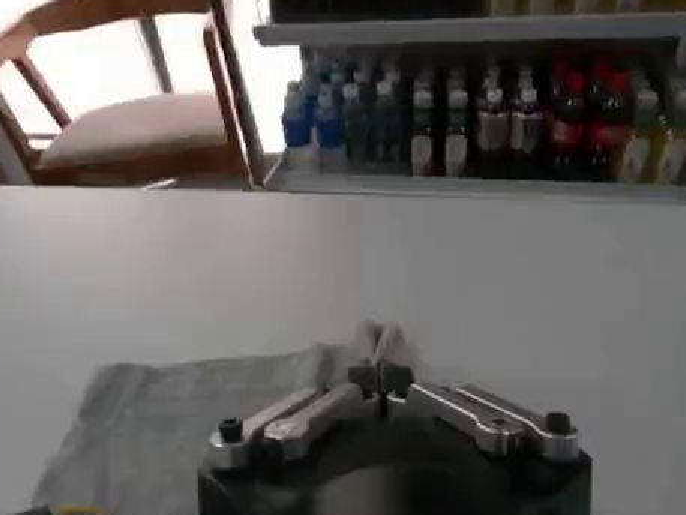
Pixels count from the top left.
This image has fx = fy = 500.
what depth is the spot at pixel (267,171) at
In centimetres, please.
131.8
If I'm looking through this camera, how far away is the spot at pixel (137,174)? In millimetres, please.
1252
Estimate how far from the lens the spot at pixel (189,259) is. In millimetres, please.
315
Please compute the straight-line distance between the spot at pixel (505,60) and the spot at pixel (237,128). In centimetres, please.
64.6
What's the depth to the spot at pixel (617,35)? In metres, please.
0.859
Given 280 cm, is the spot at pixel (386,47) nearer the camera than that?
yes
